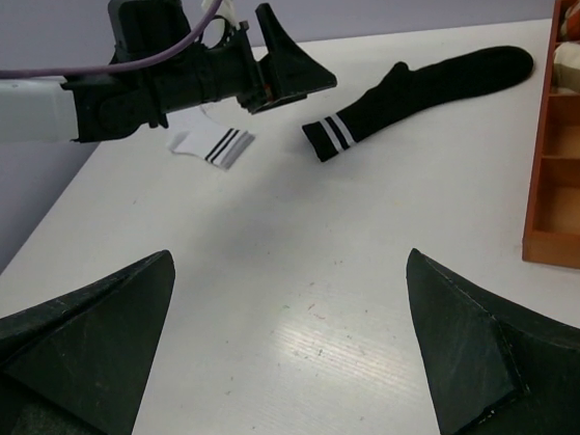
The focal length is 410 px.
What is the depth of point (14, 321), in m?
0.083
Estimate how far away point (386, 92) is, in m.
0.581
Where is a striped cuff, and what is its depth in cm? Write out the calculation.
Location: (330, 135)
Edges: (312, 145), (346, 126)
Span in the image = sqrt((346 - 312)**2 + (145 - 126)**2) = 39 px
Physical span ~ 5.4 cm
Distance = focal length * physical span / span in the image = 410 * 5.4 / 39 = 56.8 cm
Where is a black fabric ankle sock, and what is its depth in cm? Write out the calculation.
Location: (406, 92)
Edges: (306, 134), (520, 49)
Span in the image = sqrt((520 - 306)**2 + (134 - 49)**2) = 230 px
Physical span ~ 30.3 cm
Distance = focal length * physical span / span in the image = 410 * 30.3 / 230 = 54.0 cm
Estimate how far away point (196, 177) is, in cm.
65.4
